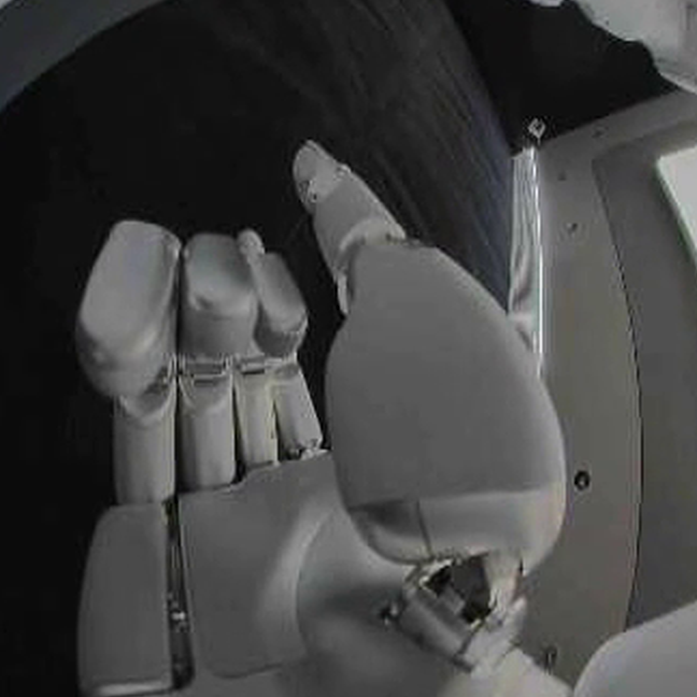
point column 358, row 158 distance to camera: 87.6 cm.
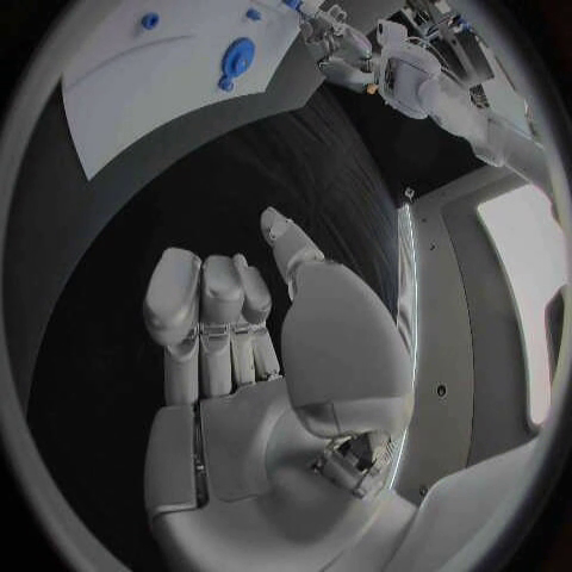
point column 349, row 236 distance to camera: 118.7 cm.
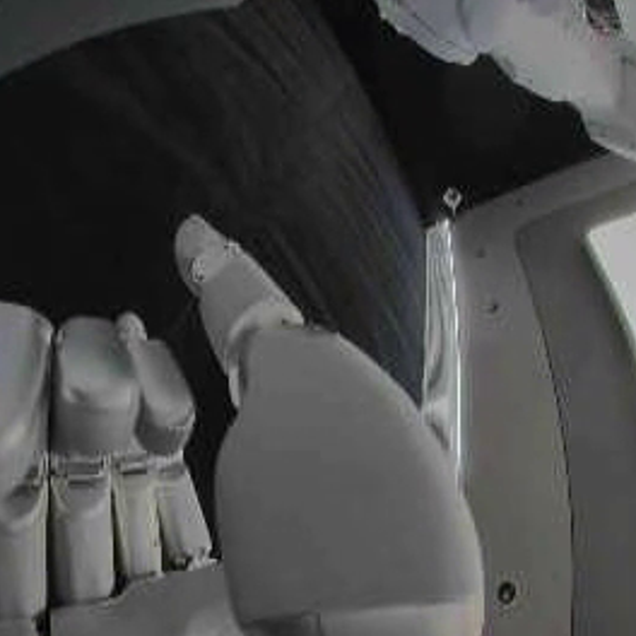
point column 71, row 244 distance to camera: 48.7 cm.
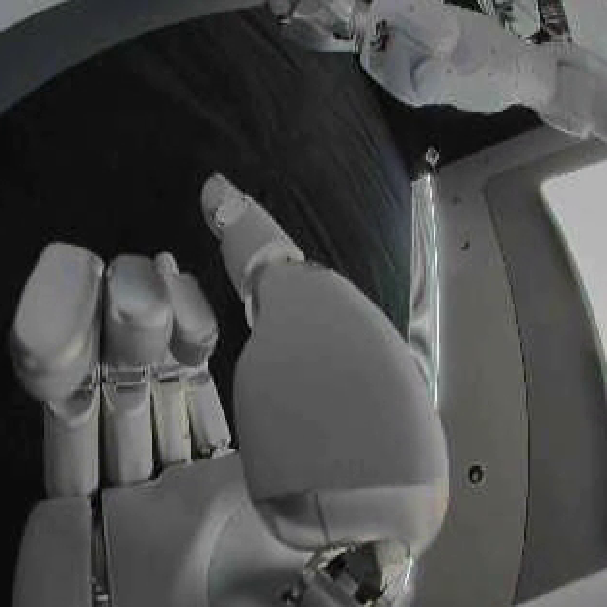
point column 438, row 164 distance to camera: 303.5 cm.
